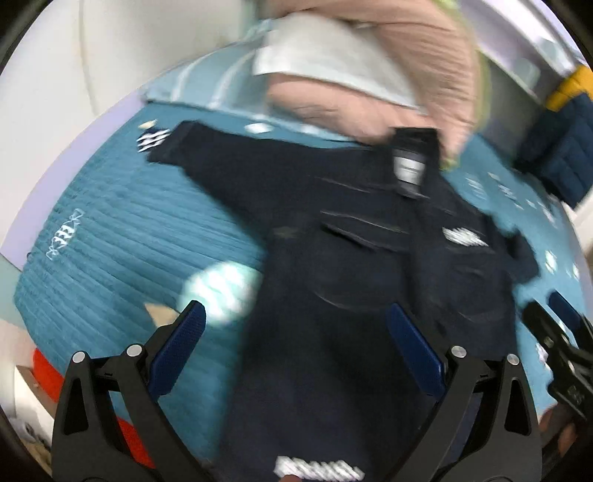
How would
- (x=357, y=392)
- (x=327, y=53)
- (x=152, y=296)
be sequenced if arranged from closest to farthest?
(x=357, y=392) < (x=152, y=296) < (x=327, y=53)

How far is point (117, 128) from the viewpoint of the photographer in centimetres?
33.1

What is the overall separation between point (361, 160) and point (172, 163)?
1.042ft

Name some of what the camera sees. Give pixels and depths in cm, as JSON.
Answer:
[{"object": "shirt", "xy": [352, 278], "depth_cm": 24.6}]

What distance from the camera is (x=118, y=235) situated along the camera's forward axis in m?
0.231

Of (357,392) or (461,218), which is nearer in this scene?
(357,392)

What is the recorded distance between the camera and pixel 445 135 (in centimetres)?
37.4

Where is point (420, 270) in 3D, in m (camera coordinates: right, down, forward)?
(0.161, 0.040, 0.264)

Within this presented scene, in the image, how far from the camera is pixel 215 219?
27.4 cm

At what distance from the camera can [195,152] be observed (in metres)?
0.301

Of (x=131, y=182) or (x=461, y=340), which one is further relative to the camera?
(x=131, y=182)

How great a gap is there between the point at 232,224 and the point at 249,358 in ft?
0.525

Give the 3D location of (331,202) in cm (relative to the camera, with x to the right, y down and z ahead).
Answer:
(4.7, -5.0, 30.0)

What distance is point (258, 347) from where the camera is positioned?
19.2 cm

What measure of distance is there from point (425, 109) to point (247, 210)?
43.1 cm

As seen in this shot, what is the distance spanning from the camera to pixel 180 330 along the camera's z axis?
0.088 m

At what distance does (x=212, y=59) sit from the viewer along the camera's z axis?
412 millimetres

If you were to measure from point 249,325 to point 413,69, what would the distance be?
1.773ft
